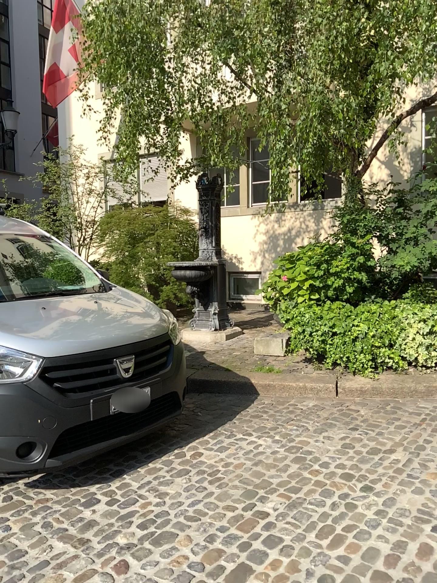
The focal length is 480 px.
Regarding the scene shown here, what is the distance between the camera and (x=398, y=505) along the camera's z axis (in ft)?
8.01

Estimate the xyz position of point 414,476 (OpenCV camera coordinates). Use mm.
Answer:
(1098, 1049, 2732)

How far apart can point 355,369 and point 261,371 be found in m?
0.93

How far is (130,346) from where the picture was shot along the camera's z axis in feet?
9.75

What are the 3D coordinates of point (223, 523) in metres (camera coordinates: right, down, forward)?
(0.02, 1.14, 2.35)

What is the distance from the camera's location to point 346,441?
3.24m

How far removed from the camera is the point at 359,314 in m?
4.64

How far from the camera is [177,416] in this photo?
3.83 m

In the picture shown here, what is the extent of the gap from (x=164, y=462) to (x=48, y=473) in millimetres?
694

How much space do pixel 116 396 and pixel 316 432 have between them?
146 cm

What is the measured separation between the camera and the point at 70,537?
229 cm

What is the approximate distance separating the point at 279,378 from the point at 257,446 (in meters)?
1.53

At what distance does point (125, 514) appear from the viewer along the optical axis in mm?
2461

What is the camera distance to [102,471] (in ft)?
9.60

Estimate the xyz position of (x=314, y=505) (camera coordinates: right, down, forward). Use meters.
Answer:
(0.48, 1.10, 2.48)

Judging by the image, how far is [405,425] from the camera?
11.3 feet
